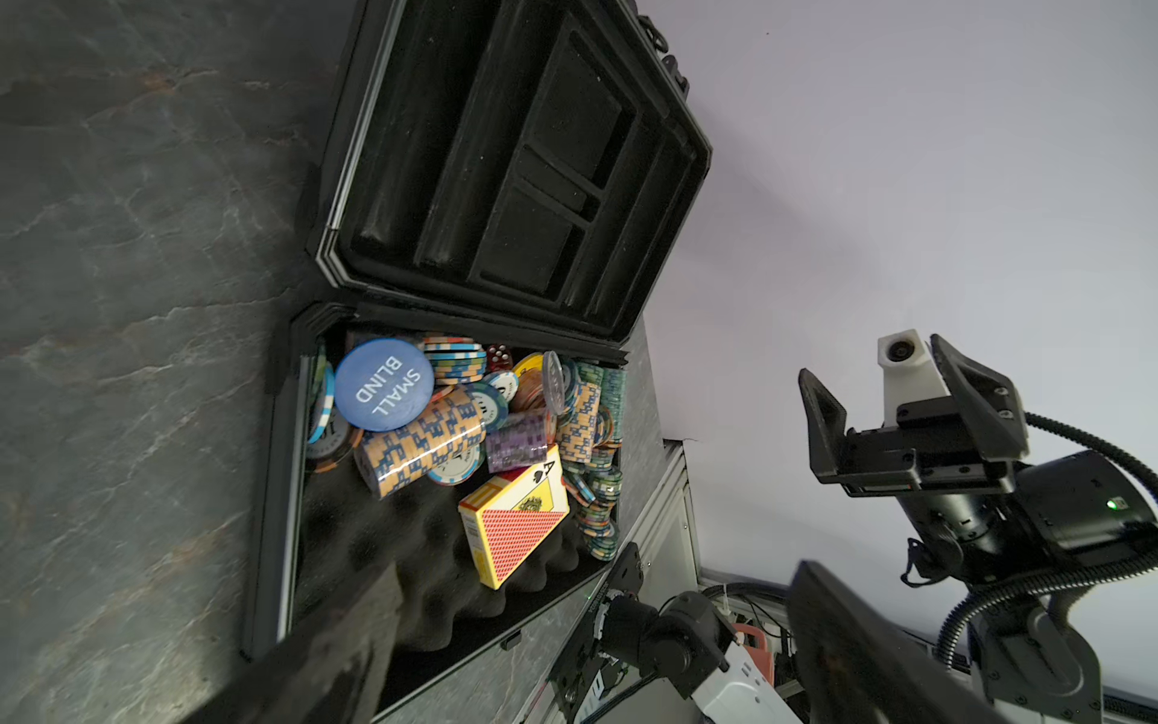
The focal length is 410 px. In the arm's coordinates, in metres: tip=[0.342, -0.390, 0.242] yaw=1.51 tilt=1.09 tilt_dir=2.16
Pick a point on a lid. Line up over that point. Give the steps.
Lid: at (520, 152)
Spot straight below the gripper: (270, 492)
Gap right in the picture ≈ 0.113 m
Gap up in the picture ≈ 0.199 m
Picture right, in the arm's axes = (cos(yaw), sin(yaw)) = (cos(1.51), sin(1.51)) = (0.061, 0.998)
Picture up, in the arm's axes = (-sin(yaw), cos(yaw)) = (-0.998, 0.061)
Move = gap right × picture right + gap up × picture up = 0.113 × (0.061, 0.998) + 0.199 × (-0.998, 0.061) = (-0.192, 0.125) m
Goal = tip + move = (0.342, -0.390) + (-0.192, 0.125) = (0.150, -0.265) m
Distance to move = √((-0.192)² + 0.125²) = 0.229 m
Already lined up (within 0.02 m)? 0.229 ≥ 0.02, so no
